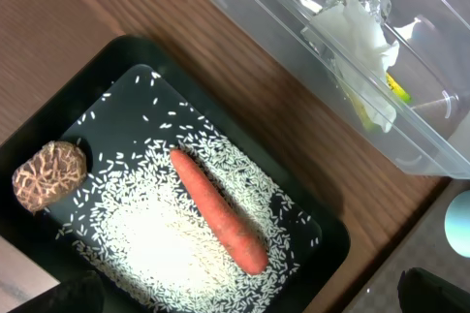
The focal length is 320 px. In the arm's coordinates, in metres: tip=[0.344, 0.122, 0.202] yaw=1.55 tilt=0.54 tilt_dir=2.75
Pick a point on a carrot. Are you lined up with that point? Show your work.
Carrot: at (237, 238)
Where the gripper would land: (204, 220)
Offset right in the image ≈ 0.028 m
Offset up in the image ≈ -0.015 m
Image right, in the arm's axes = (cos(yaw), sin(yaw)) = (cos(1.55), sin(1.55)) = (0.021, 1.000)
Image up, in the arm's axes = (-sin(yaw), cos(yaw)) = (-1.000, 0.021)
Move = offset right · image right + offset up · image up = 0.028 · (0.021, 1.000) + (-0.015) · (-1.000, 0.021) = (0.016, 0.028) m
New position = tip + move = (0.344, 0.122) + (0.016, 0.028) = (0.360, 0.150) m
Distance to move = √(0.016² + 0.028²) = 0.032 m
Lined up (within 0.02 m)? 0.032 ≥ 0.02, so no
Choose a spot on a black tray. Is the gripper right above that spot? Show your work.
Black tray: at (29, 232)
Where the gripper would land: (204, 220)
Offset right in the image ≈ -0.147 m
Offset up in the image ≈ -0.010 m
Image right, in the arm's axes = (cos(yaw), sin(yaw)) = (cos(1.55), sin(1.55)) = (0.021, 1.000)
Image up, in the arm's axes = (-sin(yaw), cos(yaw)) = (-1.000, 0.021)
Move = offset right · image right + offset up · image up = -0.147 · (0.021, 1.000) + (-0.010) · (-1.000, 0.021) = (0.007, -0.147) m
New position = tip + move = (0.344, 0.122) + (0.007, -0.147) = (0.351, -0.025) m
Distance to move = √(0.007² + (-0.147)²) = 0.147 m
Lined up (within 0.02 m)? 0.147 ≥ 0.02, so no
